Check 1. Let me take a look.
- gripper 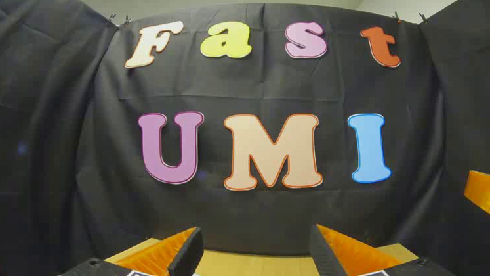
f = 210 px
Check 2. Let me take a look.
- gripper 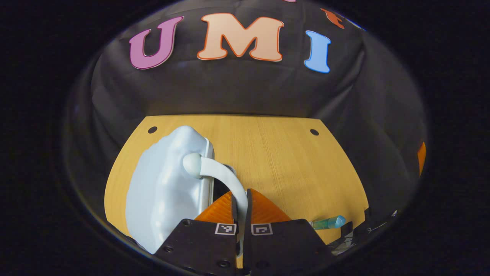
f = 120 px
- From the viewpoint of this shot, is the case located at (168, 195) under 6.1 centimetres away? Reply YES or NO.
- NO
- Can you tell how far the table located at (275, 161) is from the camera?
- 43.5 centimetres, roughly.
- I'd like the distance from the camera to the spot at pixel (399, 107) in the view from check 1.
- 64.9 centimetres or so.
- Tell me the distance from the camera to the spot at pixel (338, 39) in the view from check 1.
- Estimated at 68.1 centimetres.
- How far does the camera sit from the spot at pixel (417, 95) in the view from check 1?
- It's about 64.1 centimetres away.
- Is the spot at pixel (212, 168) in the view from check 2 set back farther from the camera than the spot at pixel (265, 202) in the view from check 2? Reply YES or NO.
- YES
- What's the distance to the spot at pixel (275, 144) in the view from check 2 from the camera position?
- The depth is 49.7 centimetres.
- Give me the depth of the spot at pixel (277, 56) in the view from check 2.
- 37.6 centimetres or so.
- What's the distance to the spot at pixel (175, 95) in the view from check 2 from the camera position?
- About 46.2 centimetres.
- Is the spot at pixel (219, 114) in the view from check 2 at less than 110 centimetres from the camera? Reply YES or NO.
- YES
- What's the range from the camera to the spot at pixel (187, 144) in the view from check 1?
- It's 70.6 centimetres away.
